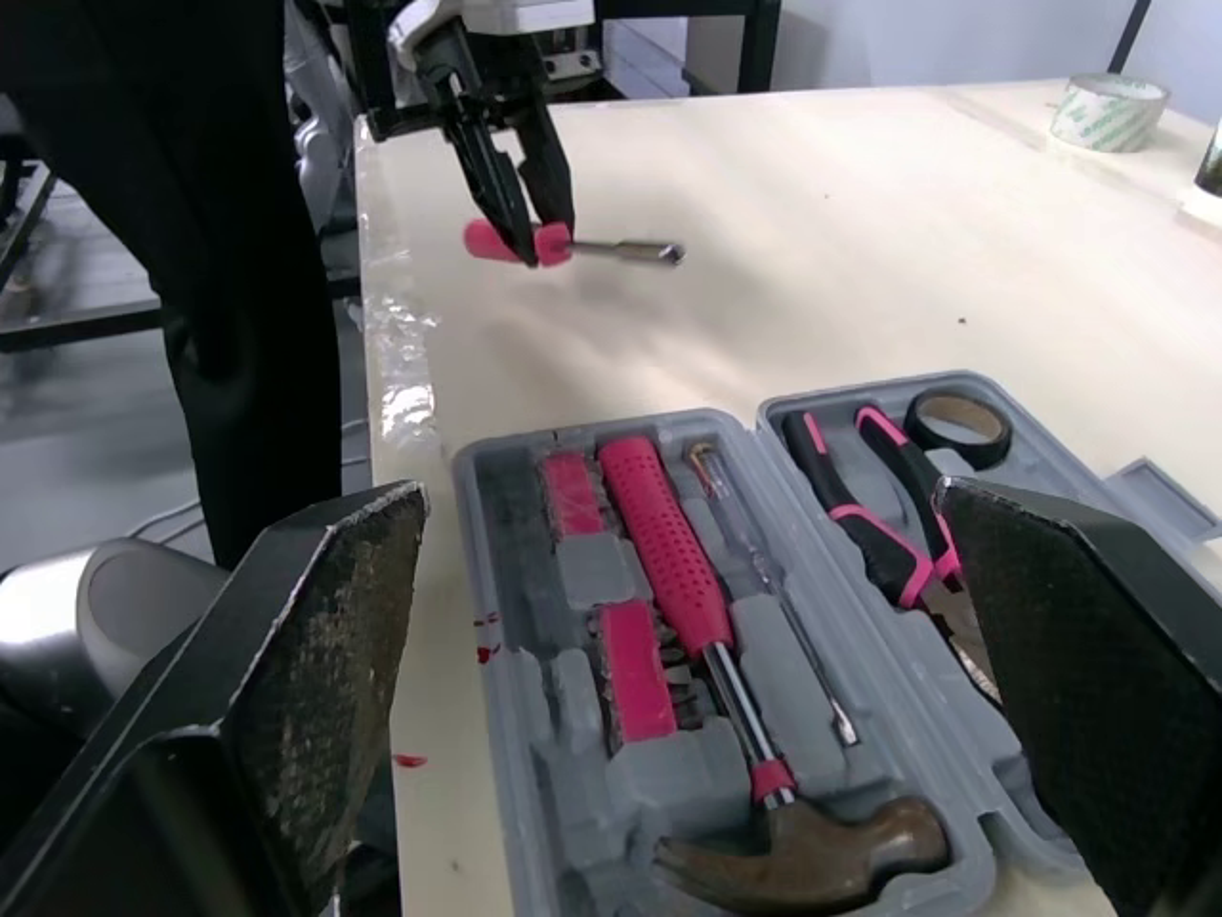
(1) Which side of the pliers near (x=913, y=577), right or left as the camera sees it, would you poke so that it slides closer to the tape roll near (x=1110, y=113)?
(A) left
(B) right
Solution: (A) left
(2) The gripper is over the hammer near (x=821, y=868) and must go to the tape roll near (x=1110, y=113). Which way across the image should it move, left or right?
(A) right
(B) left
Solution: (A) right
(3) Would `dist(the hammer near (x=821, y=868)) < dist(the tape roll near (x=1110, y=113))` evaluate to true, with dist measured from the camera?
(A) no
(B) yes
Solution: (B) yes
